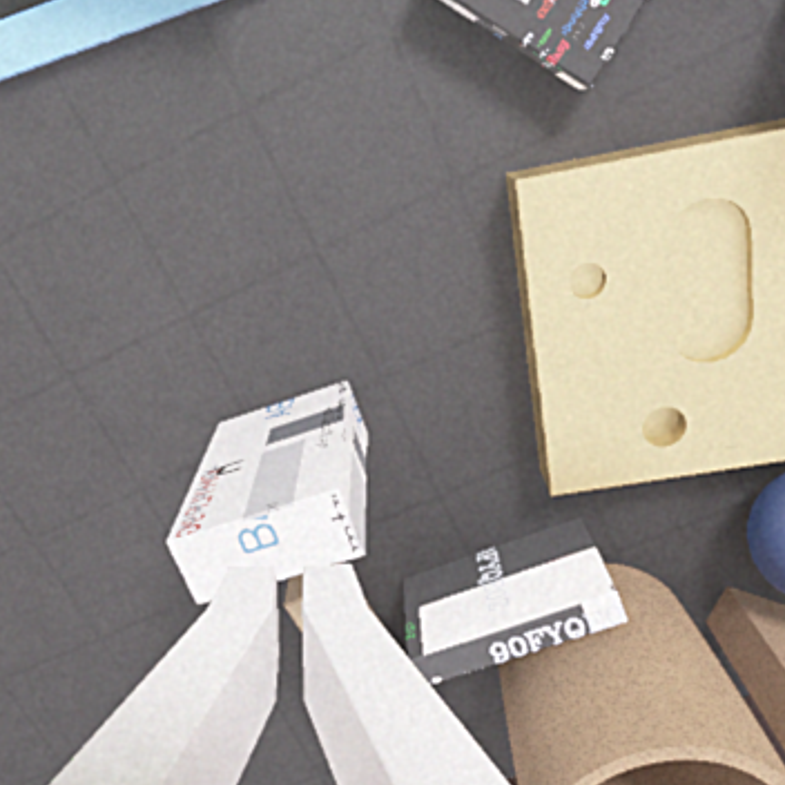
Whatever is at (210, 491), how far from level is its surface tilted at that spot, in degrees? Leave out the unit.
90
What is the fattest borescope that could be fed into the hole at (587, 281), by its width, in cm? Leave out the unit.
1.2
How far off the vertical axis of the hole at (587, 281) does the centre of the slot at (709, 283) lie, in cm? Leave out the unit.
3.8
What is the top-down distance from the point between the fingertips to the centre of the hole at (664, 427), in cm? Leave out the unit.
11.6
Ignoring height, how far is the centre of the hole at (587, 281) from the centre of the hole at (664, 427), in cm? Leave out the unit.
5.9
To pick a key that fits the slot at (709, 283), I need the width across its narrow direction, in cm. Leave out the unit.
2.7
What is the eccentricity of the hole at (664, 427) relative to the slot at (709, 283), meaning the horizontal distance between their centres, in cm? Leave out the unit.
5.0
